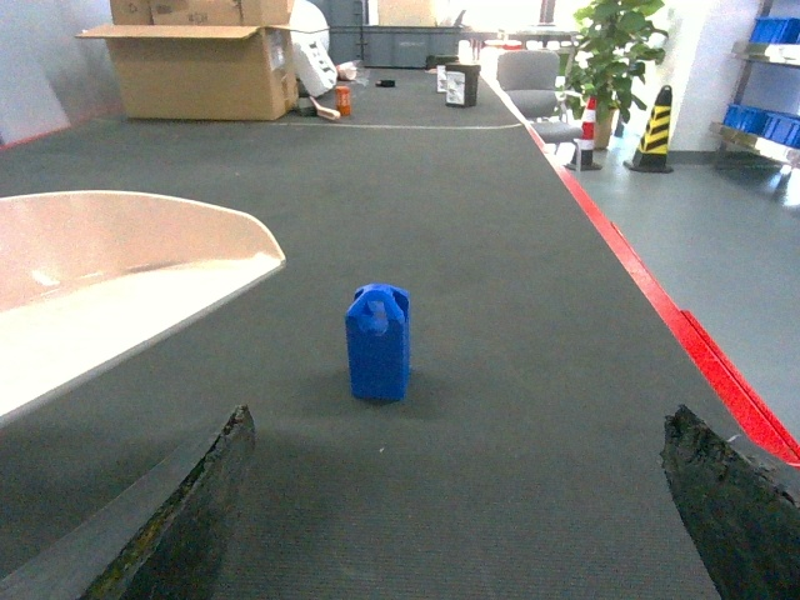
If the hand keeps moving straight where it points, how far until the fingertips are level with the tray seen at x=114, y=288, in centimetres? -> 22.6 cm
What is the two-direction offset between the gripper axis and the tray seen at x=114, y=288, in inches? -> Left by 8.5 in / down by 3.5 in
